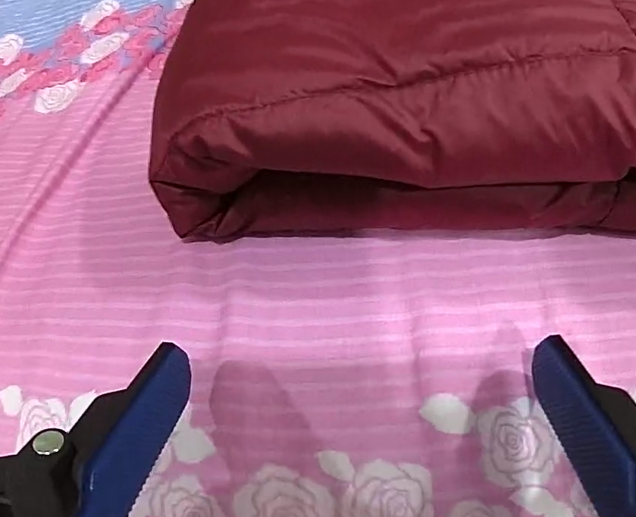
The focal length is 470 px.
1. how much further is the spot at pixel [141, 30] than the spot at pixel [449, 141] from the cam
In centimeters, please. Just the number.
16.5
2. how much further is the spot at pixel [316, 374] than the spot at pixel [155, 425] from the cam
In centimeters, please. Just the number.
3.1
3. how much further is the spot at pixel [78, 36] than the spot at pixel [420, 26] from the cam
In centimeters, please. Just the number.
17.9
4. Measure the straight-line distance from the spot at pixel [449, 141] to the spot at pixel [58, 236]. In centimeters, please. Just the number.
15.7
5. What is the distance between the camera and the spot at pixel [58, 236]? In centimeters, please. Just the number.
17.4
